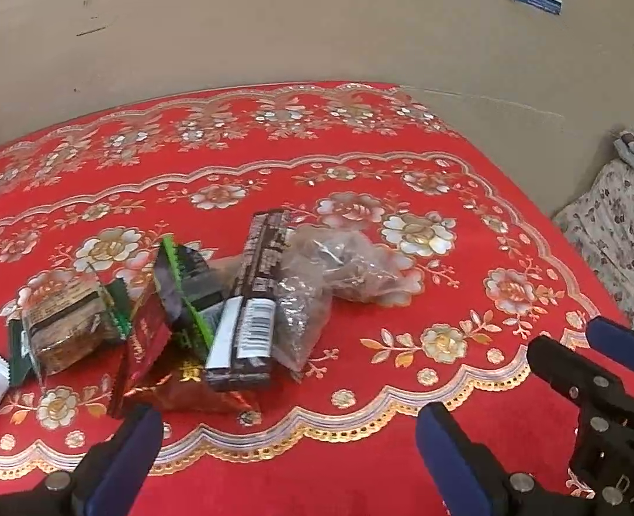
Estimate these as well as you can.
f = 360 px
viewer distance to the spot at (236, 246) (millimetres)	260
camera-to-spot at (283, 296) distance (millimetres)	176
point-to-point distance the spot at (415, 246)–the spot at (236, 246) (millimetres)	135
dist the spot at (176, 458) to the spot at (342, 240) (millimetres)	155
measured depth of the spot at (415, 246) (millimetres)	270
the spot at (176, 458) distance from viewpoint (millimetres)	144
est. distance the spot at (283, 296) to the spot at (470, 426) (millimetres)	124
